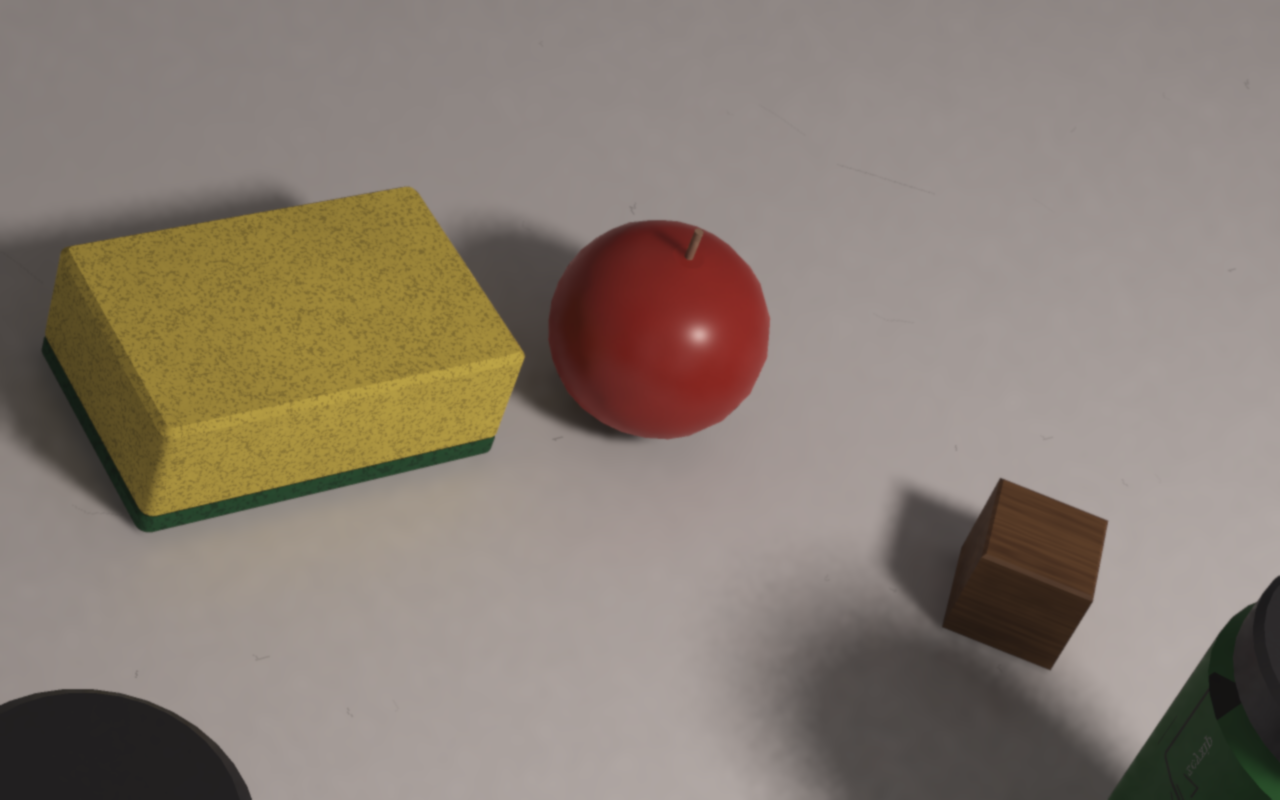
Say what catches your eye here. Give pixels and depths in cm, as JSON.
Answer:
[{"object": "block", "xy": [1026, 574], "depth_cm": 81.0}]

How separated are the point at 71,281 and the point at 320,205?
7.9 cm

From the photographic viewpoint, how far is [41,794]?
0.56 meters

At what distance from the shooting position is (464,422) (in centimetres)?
81.0

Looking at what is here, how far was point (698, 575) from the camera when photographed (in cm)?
82.0

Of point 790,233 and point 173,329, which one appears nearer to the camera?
point 173,329

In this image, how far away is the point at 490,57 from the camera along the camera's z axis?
95.2 cm

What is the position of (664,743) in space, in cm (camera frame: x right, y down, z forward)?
(0.7, 9.2, 77.4)

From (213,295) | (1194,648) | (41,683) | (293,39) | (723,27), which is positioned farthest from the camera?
(723,27)

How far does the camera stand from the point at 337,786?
0.73 metres

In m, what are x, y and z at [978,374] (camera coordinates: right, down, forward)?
(0.107, -0.008, 0.913)

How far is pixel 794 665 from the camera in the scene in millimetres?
807

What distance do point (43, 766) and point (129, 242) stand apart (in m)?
0.25

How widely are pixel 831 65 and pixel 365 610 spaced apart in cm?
31.6

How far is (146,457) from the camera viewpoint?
2.483ft

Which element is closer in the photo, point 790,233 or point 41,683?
point 41,683

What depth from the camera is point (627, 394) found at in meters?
0.82

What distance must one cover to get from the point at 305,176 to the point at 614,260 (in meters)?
0.12
